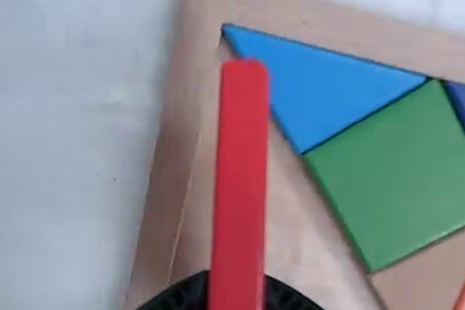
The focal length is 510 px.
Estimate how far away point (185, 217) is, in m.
0.138
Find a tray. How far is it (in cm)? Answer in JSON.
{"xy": [165, 207], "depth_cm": 13.7}
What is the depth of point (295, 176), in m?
0.132
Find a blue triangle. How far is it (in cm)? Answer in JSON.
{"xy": [321, 82], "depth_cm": 12.0}
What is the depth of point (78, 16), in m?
0.123
